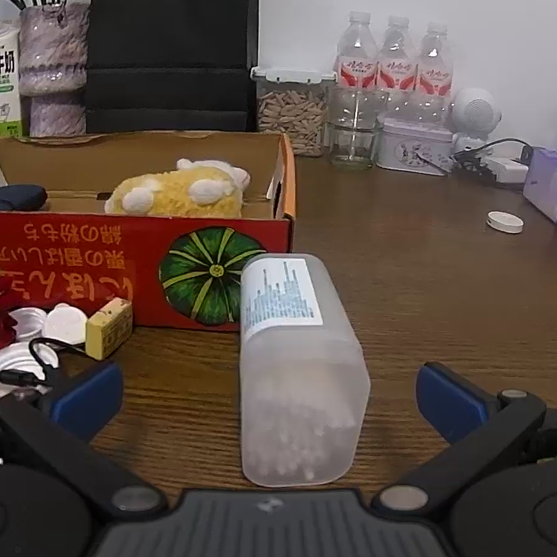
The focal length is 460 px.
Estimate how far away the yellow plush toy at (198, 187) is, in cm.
35.5
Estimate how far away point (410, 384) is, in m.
0.226
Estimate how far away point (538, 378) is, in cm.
22.8
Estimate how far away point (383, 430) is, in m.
0.197
